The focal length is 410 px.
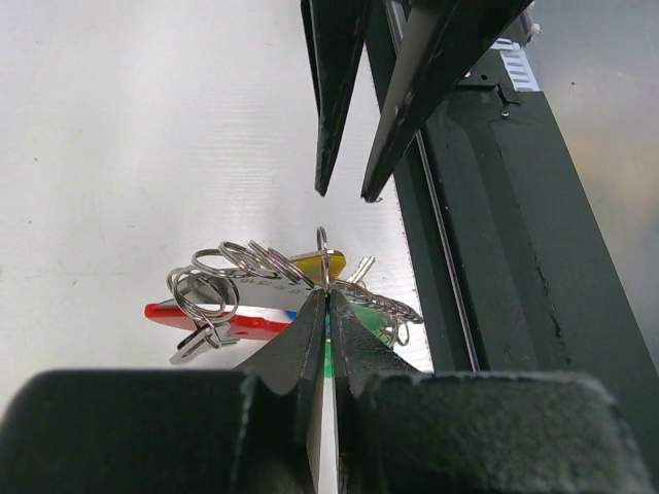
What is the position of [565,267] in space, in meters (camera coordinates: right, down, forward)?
(0.180, 0.010, 0.308)

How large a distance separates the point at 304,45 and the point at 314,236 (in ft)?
0.615

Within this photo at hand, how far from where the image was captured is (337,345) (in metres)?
0.095

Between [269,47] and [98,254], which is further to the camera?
[269,47]

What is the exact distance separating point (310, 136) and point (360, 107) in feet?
0.183

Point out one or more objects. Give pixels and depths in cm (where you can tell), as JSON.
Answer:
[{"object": "yellow cap", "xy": [314, 266], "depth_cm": 15.9}, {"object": "red band", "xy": [253, 326]}]

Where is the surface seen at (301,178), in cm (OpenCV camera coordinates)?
(-2.3, -5.7, 30.6)

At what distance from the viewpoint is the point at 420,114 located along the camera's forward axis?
132 mm

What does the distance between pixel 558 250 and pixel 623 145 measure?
148 mm

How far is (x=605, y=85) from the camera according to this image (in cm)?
40.0

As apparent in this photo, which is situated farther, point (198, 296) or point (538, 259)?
point (538, 259)

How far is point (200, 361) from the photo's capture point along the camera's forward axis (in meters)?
0.245

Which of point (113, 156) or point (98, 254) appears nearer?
point (98, 254)

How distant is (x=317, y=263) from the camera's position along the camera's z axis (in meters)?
0.159

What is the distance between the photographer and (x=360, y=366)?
8.1 centimetres

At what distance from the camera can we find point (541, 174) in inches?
13.42

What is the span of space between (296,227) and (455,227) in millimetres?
122

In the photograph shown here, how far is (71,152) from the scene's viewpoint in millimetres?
284
